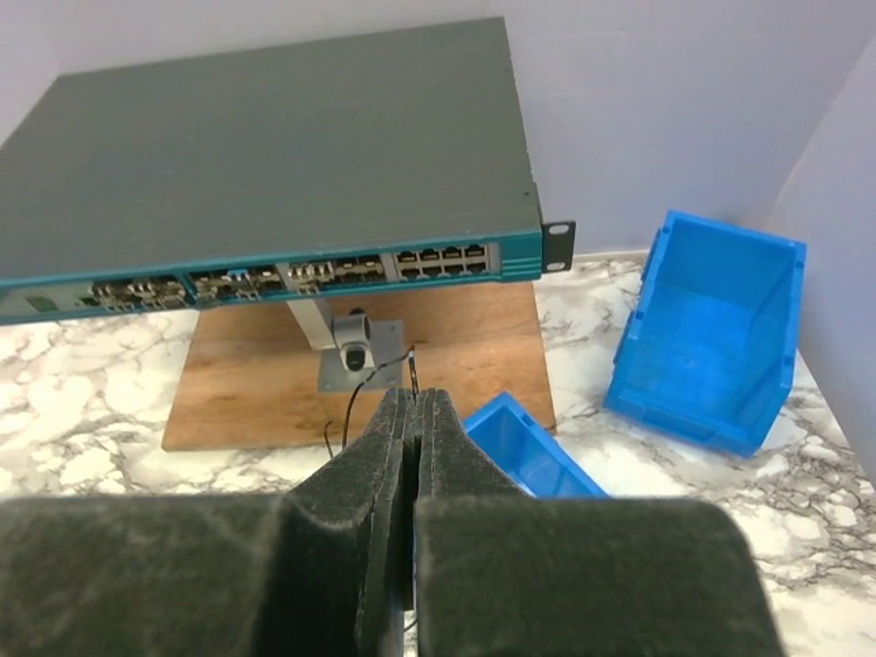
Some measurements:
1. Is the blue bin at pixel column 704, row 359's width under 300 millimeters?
Yes.
